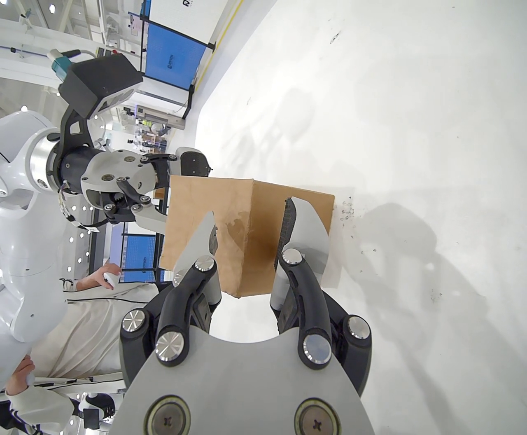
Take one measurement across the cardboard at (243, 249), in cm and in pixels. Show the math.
True span: about 7.6 cm
Opposite edges: (237, 296), (254, 180)
Apparent span = sqrt((254 - 237)^2 + (296 - 180)^2) = 117 px
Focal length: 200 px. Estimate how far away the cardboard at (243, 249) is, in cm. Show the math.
Depth = focal length * true span / apparent span = 200 * 7.6 / 117 = 13.0 cm
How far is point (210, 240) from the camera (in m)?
0.106
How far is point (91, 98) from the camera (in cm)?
14.9
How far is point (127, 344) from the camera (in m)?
0.065
